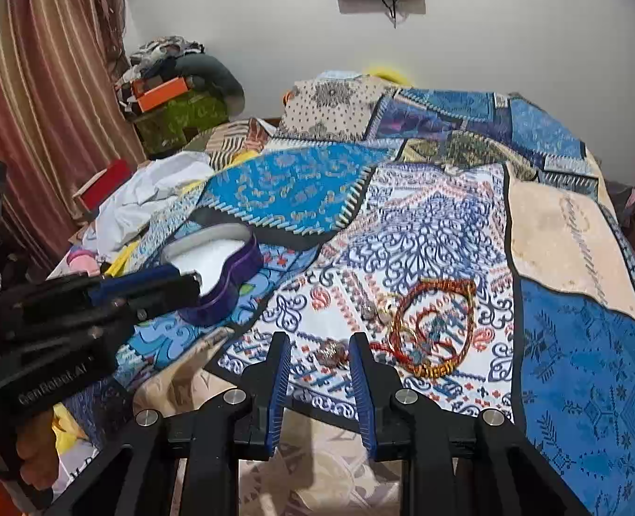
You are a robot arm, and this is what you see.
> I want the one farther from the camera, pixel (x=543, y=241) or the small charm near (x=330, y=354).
pixel (x=543, y=241)
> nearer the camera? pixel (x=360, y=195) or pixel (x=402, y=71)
pixel (x=360, y=195)
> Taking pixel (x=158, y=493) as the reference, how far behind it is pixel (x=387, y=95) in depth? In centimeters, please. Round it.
57
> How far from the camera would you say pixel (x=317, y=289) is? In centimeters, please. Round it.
19
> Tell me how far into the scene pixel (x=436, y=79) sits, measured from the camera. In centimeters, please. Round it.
114
